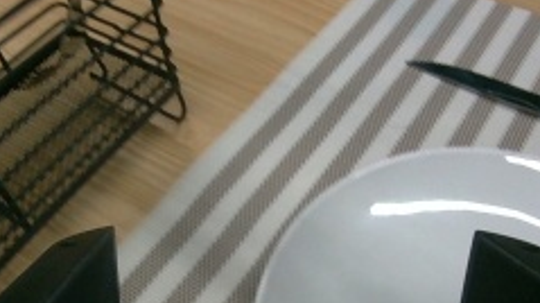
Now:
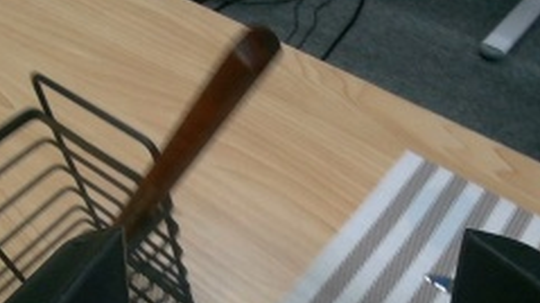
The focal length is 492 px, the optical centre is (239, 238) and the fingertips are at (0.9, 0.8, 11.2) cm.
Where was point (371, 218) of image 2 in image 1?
[351, 21]
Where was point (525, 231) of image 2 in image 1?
[504, 23]
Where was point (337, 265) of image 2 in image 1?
[319, 61]
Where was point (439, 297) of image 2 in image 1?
[422, 78]
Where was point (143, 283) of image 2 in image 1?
[116, 68]
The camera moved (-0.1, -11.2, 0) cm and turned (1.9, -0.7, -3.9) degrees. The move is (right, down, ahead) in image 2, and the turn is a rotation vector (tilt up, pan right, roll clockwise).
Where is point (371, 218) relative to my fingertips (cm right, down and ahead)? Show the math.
Same point in image 1: (351, 21)
Lens distortion: small
With the camera's turn undone = (351, 21) rotated by (-1.9, 0.7, 3.9) degrees = (370, 48)
Shift in y = 48 - 218 = -170 px
Pixels from centre = 48 - 238 = -190 px
Depth = (focal length * move down - pixels from centre * move ahead) / shift = (492 * (-11.2) - (-190) * 0) / (-170) = (-5510.4 - 0) / (-170) = -5510.4 / (-170) = 32.4 cm
Right of the camera = (x - centre x) * depth / focal length = (371 - 239) * 32.4 / 492 = 8.7 cm
Down from the camera = (y - centre y) * depth / focal length = (218 - 238) * 32.4 / 492 = -1.3 cm
Offset = (right, down, depth) - fingertips = (8.7, -1.3, 32.4) - (0.9, 0.8, 11.2) = (7.8, -2.1, 21.2) cm
Between the fingers? no
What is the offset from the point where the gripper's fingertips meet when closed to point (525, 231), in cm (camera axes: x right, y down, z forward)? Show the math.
Same point in image 1: (504, 23)
Lens distortion: small
With the camera's turn undone = (504, 23) rotated by (-1.9, 0.7, 3.9) degrees = (522, 59)
Shift in y = 59 - 231 = -172 px
Pixels from centre = 59 - 238 = -179 px
Depth = (focal length * move down - pixels from centre * move ahead) / shift = (492 * (-11.2) - (-179) * 0) / (-172) = (-5510.4 - 0) / (-172) = -5510.4 / (-172) = 32.0 cm
Right of the camera = (x - centre x) * depth / focal length = (525 - 239) * 32.0 / 492 = 18.6 cm
Down from the camera = (y - centre y) * depth / focal length = (231 - 238) * 32.0 / 492 = -0.5 cm
Offset = (right, down, depth) - fingertips = (18.6, -0.5, 32.0) - (0.9, 0.8, 11.2) = (17.7, -1.3, 20.8) cm
Between the fingers? no
